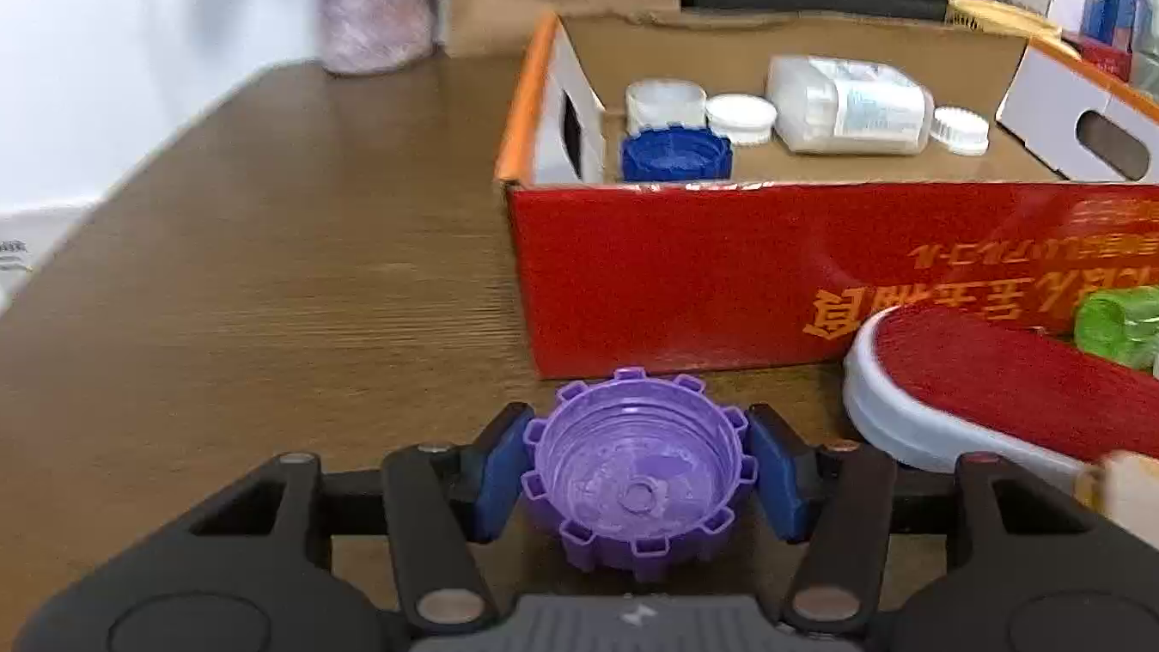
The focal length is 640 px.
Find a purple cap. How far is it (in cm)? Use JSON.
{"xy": [642, 469], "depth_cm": 14.2}
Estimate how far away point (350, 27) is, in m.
0.489
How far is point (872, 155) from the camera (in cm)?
35.3
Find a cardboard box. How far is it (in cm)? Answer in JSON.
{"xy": [761, 267], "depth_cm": 18.4}
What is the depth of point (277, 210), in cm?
30.9
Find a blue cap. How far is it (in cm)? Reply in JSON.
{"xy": [680, 151], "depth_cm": 31.1}
